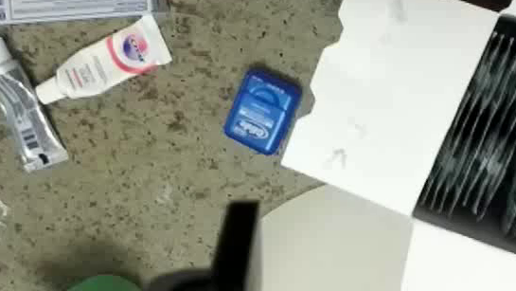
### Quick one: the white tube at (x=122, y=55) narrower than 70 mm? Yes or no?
Yes

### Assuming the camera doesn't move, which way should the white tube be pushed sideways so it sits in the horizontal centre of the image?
Right

